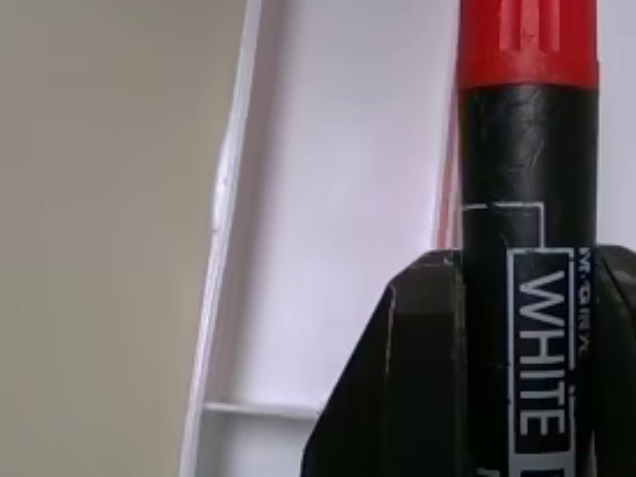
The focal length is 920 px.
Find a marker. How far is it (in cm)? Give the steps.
Location: (526, 49)
Edge pixels: (463, 244), (593, 244)
Size in the image = 593 - 463 = 130 px
True size ≈ 1.6 cm
Depth = focal length · true size / size in the image = 920 · 1.6 / 130 = 11.3 cm
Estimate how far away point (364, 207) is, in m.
0.160
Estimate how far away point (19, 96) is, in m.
0.157
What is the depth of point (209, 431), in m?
0.149
